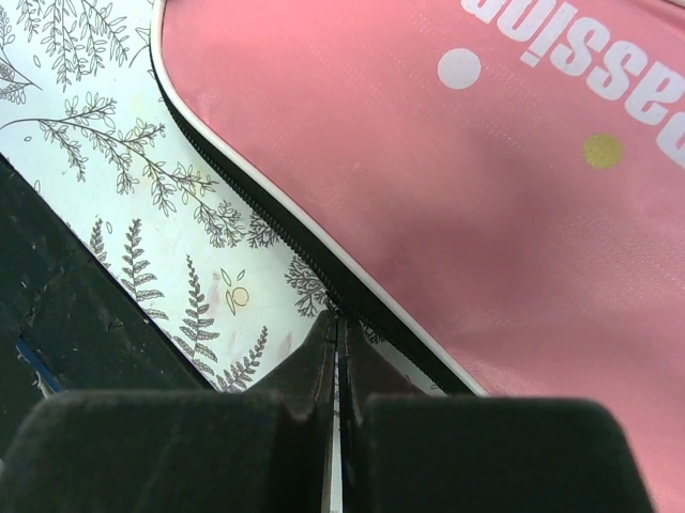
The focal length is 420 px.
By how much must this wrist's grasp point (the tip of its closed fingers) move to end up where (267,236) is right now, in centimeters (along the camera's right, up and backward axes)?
(-2.7, 2.8, -1.1)

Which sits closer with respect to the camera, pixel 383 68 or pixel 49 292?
pixel 383 68

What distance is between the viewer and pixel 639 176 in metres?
0.118

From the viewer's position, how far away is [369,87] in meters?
0.133

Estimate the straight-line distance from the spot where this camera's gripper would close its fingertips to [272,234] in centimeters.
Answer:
4.0

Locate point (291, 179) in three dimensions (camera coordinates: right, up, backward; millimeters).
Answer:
(-17, 27, -136)

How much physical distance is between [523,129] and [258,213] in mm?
93

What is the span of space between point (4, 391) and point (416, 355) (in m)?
0.204

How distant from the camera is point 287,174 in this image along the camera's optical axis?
0.136 m

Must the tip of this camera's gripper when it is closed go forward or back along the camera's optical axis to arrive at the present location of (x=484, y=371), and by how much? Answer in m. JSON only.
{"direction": "back", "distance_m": 0.027}

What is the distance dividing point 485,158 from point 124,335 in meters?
0.165

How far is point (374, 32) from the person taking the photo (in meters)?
0.133

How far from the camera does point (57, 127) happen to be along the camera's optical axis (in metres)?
0.182

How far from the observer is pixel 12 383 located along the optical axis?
201 millimetres

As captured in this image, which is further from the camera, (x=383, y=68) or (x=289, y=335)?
(x=289, y=335)

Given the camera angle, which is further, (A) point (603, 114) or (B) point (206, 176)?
(B) point (206, 176)

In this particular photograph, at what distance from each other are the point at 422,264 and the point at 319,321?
0.035 m

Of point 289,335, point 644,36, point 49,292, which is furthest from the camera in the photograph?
point 49,292

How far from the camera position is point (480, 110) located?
126 millimetres

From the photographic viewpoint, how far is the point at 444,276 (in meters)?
0.125

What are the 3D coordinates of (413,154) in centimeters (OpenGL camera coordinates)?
(2.2, 3.3, -12.9)

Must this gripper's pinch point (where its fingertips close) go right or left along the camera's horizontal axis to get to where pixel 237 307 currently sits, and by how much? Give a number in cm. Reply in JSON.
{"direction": "left", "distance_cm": 4.1}

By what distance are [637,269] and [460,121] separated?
2.58 inches

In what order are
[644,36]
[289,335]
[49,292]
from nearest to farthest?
1. [644,36]
2. [289,335]
3. [49,292]

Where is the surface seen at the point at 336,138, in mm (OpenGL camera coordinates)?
(-2, 39, -134)

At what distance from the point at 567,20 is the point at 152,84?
149 mm

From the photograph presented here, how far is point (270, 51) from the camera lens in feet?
0.457
